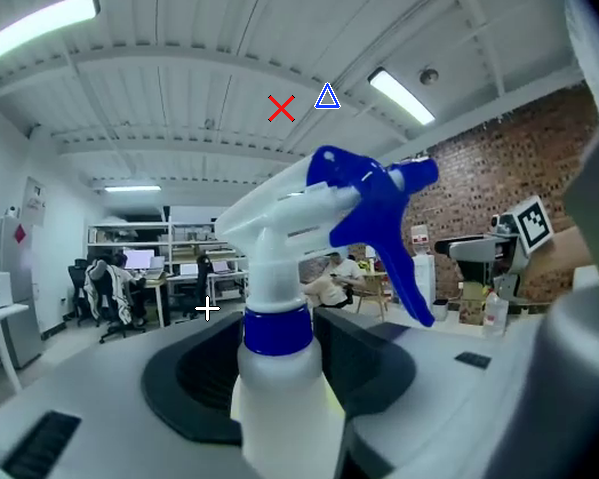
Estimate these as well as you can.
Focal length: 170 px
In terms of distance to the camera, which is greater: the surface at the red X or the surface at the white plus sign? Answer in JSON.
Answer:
{"result": "surface at the white plus sign"}
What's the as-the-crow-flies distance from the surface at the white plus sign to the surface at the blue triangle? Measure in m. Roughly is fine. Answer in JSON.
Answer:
{"result_m": 3.2}
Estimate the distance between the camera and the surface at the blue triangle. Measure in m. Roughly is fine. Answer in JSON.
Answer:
{"result_m": 1.6}
